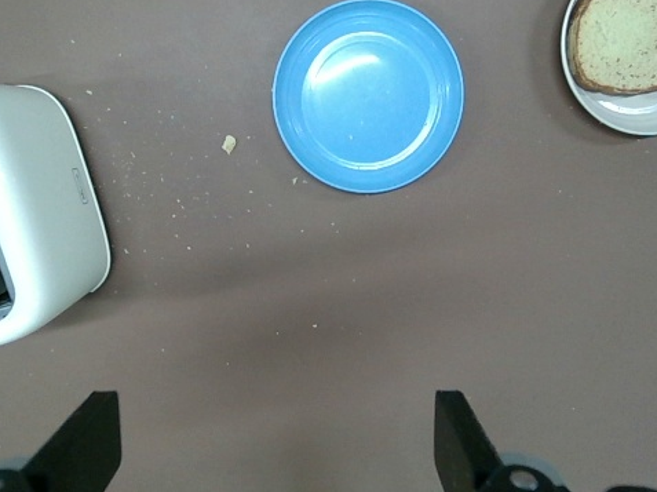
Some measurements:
wrist camera vertical offset from the tool axis to the blue plate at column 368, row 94
Report lengths in meters. 0.138 metres up
What's the forward offset of the blue plate from the fingertips along the tool axis? Report lengths in meters. approx. 0.416 metres
Compute the distance along the gripper's forward axis from the finger tips to the white toaster. Report lengths in meters. approx. 0.276 metres
